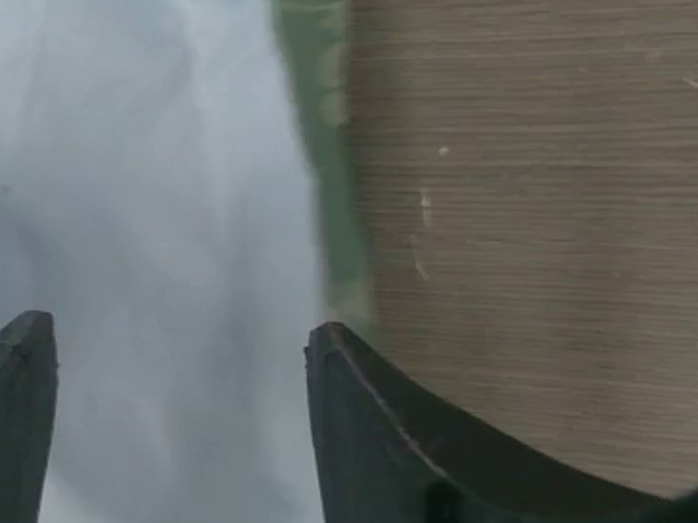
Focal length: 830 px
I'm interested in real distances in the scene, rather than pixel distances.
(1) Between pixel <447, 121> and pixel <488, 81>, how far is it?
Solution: 2.3 cm
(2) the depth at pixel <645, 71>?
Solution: 34.3 cm
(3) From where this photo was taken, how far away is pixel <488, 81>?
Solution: 35.3 cm
